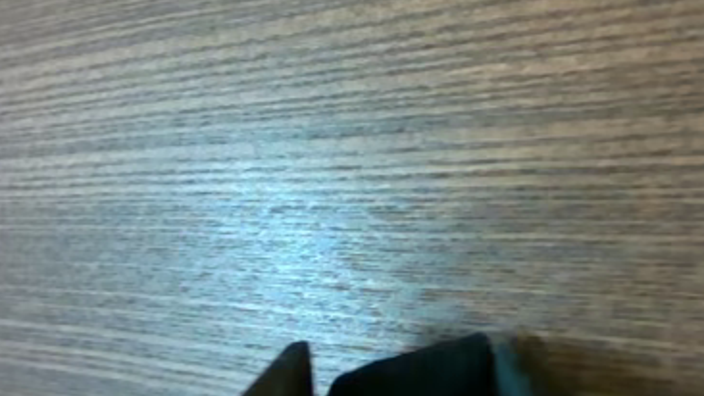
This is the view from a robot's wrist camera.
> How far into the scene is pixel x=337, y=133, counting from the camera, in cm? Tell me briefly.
Around 12.3 centimetres.
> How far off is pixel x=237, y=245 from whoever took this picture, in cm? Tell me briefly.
Looks like 13.2 centimetres.
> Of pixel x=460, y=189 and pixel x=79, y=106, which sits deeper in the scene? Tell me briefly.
Pixel x=79, y=106 is deeper.
